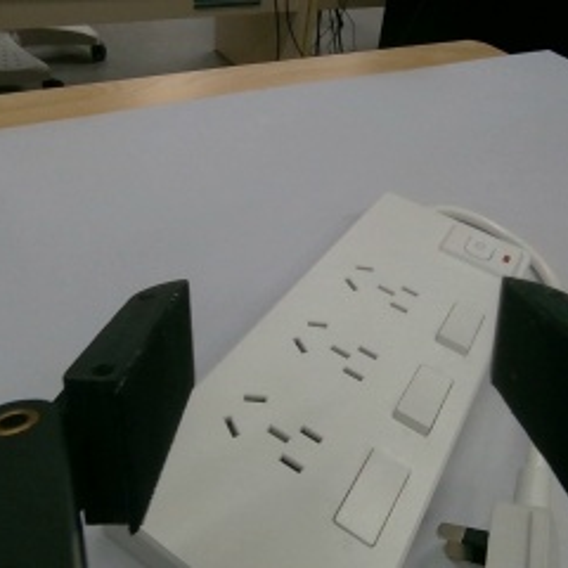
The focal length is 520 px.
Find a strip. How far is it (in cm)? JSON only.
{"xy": [382, 311], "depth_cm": 21.8}
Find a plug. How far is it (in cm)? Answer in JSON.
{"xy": [510, 533], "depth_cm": 14.8}
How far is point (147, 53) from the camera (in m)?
1.925
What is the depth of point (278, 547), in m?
0.145
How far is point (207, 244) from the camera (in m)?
0.274
